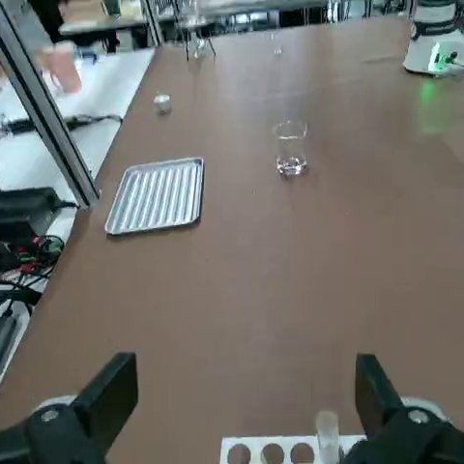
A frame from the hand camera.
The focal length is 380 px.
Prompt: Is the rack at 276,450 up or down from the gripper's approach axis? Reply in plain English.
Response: To aim directly at the rack at 276,450, the end effector must shift, in its own frame, down.

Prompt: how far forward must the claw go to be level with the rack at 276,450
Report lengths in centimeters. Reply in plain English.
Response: Along where the gripper points, the separation between its tips and the rack at 276,450 is 19.0 cm.

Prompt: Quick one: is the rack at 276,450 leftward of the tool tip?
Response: no

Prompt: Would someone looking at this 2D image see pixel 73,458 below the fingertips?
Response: Yes.

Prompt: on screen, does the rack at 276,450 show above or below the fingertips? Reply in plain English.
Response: The rack at 276,450 appears below the fingertips in the picture.

